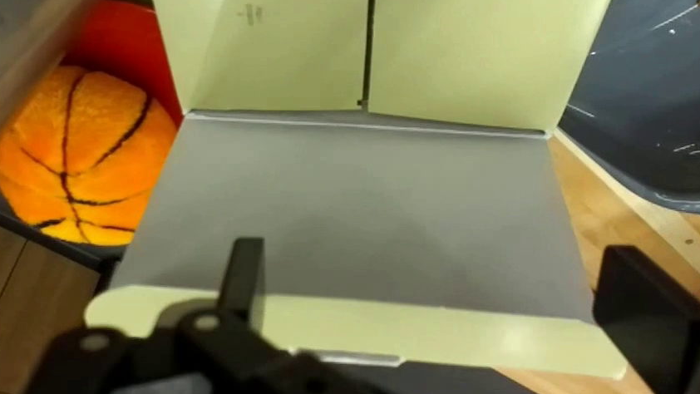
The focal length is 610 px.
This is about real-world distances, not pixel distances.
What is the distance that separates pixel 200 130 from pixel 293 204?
6.2 centimetres

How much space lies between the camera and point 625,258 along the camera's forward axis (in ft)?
0.492

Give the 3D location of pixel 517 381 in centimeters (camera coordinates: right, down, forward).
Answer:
(25.7, 28.5, 95.3)

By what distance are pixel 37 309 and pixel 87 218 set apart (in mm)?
2123

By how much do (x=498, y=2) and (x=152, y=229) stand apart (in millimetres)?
137

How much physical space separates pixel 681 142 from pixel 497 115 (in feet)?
0.941

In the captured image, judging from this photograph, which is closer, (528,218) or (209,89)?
(528,218)

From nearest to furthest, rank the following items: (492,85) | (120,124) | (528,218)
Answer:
1. (528,218)
2. (492,85)
3. (120,124)

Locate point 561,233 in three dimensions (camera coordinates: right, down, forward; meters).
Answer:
(0.070, 0.012, 0.206)

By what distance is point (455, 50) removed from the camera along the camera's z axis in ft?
0.733

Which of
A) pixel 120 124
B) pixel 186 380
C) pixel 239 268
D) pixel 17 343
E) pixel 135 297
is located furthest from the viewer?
pixel 17 343

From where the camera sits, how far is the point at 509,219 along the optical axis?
21.0 cm

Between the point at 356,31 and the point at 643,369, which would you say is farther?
the point at 356,31

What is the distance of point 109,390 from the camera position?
0.316 feet

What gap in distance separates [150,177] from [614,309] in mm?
345

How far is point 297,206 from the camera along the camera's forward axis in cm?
20.9

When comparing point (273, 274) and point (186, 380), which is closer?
point (186, 380)

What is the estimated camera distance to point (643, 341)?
142 mm

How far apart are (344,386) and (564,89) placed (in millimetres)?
182

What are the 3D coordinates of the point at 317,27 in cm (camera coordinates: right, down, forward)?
(-1.2, -6.1, 21.8)

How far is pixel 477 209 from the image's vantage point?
213mm

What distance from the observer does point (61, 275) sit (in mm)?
2374

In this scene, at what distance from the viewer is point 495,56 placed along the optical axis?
8.86 inches
